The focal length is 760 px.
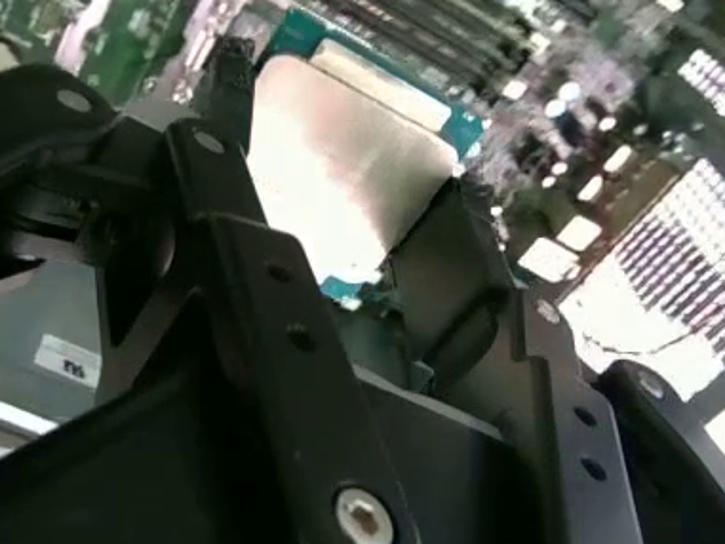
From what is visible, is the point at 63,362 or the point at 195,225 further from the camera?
the point at 63,362

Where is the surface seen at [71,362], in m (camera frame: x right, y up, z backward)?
(-0.110, -0.034, -0.279)

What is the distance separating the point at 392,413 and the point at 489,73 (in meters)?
0.270

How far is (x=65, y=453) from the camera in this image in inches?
2.52

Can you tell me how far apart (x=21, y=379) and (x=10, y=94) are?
18.6cm

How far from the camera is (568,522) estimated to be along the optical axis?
78 mm

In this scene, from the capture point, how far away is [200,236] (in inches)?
3.48

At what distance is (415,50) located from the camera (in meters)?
0.328

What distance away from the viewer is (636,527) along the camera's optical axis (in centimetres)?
8.4

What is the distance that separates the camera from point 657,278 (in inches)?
14.25

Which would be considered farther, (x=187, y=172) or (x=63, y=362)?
(x=63, y=362)

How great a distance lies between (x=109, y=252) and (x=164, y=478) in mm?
48

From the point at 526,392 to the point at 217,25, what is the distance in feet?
0.841

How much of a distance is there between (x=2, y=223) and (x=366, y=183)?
0.237 ft

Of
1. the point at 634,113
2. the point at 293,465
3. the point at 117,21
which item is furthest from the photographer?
the point at 634,113

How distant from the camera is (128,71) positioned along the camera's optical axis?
326mm

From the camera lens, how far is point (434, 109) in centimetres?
14.1

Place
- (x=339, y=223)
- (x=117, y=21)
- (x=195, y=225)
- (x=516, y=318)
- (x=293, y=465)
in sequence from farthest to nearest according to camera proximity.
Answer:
(x=117, y=21), (x=339, y=223), (x=516, y=318), (x=195, y=225), (x=293, y=465)

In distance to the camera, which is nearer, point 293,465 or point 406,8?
point 293,465

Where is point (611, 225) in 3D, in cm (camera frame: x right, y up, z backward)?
(11.2, 2.2, -35.4)

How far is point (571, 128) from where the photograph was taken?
351 millimetres

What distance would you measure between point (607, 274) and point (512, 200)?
0.055 metres

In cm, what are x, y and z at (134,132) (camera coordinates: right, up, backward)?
(-3.4, 2.1, -10.9)
